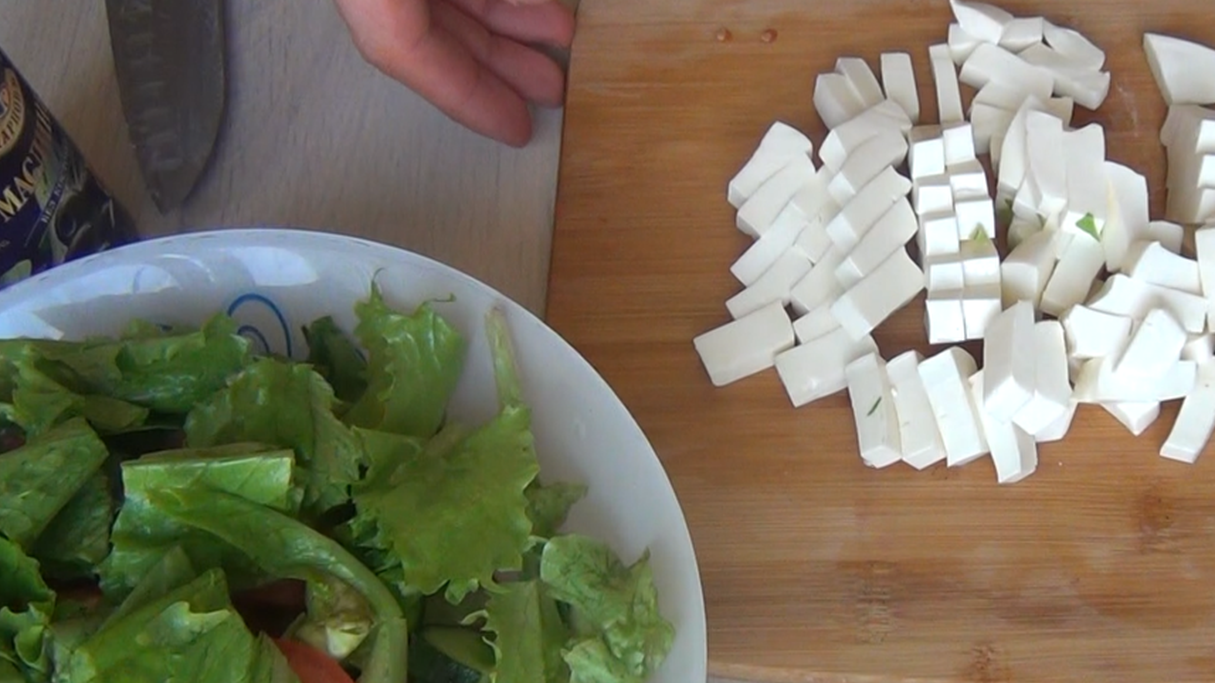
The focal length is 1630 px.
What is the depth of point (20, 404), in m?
0.370
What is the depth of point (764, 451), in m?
0.481
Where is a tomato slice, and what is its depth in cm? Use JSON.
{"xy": [323, 680], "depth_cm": 36.8}
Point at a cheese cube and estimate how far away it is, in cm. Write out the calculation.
Position in the image: (953, 405)
Endpoints: (942, 353), (967, 464)
Apparent span = √((967 - 942)² + (464 - 353)²) = 114 px
True span ≈ 3.3 cm
Distance = focal length × true span / apparent span = 1630 × 3.3 / 114 = 47.2 cm
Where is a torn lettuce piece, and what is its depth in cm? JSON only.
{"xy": [312, 563], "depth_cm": 37.6}
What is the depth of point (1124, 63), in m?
0.534
